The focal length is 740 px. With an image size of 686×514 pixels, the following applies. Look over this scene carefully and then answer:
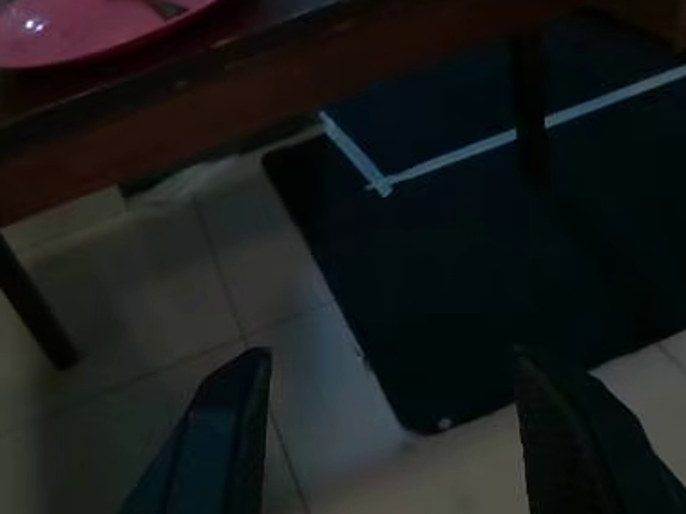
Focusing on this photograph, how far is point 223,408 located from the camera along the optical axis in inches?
3.37

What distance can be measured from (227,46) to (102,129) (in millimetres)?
94

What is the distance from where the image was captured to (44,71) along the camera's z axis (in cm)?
46.5

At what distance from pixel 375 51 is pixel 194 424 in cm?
42.7

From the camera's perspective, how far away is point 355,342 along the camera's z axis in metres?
1.11

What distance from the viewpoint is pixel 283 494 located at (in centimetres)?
94.1

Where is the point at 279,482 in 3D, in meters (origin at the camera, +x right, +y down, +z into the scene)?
(-0.085, 0.299, 0.956)

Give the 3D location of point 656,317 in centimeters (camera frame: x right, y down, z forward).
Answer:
(42.8, 8.4, 101.2)

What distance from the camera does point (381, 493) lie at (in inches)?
35.89

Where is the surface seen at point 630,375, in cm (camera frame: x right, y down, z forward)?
(37.4, 15.5, 96.2)

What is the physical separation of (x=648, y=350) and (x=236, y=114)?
0.73m

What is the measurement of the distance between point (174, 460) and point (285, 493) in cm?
91.4

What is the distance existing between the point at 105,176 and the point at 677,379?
2.546ft

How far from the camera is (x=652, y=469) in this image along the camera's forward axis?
0.08 meters

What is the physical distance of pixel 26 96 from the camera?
17.57 inches

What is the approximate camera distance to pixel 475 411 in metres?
0.97

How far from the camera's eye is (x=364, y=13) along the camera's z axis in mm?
459
